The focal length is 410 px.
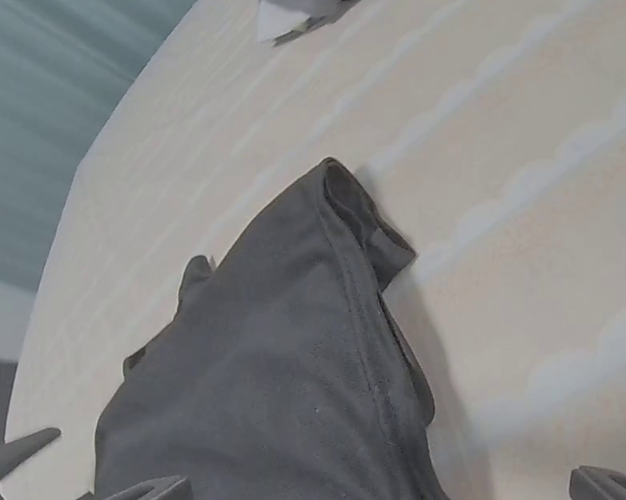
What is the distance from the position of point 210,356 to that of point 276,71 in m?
0.28

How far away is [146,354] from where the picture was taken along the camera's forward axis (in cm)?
31.5

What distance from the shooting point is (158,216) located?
0.48m

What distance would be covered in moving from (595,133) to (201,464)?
0.818 feet

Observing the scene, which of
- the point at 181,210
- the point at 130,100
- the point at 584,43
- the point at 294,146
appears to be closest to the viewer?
the point at 584,43

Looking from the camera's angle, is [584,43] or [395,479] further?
[584,43]

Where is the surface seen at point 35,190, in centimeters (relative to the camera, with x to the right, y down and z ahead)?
(-141.2, -31.2, 192.9)

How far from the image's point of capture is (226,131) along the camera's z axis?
16.72 inches

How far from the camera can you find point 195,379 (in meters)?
0.25

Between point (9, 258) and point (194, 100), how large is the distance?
2347 millimetres

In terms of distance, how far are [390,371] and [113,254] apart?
53.1 centimetres

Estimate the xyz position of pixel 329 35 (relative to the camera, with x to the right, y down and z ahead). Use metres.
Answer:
(0.011, -0.191, 0.350)

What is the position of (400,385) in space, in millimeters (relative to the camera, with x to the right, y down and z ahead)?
(32, 50, 147)

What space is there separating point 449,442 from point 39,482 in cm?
68.6

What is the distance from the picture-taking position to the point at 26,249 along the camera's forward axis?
2.20 meters

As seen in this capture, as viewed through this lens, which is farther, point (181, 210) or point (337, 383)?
point (181, 210)

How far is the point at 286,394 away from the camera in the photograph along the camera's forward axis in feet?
0.60

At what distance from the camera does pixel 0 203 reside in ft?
6.37

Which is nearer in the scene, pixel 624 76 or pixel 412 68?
pixel 624 76

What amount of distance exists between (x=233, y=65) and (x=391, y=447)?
50.7 cm

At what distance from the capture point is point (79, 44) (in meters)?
1.47

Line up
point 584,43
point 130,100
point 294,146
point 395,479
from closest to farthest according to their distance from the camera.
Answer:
point 395,479, point 584,43, point 294,146, point 130,100

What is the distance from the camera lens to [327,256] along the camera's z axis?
0.20 metres
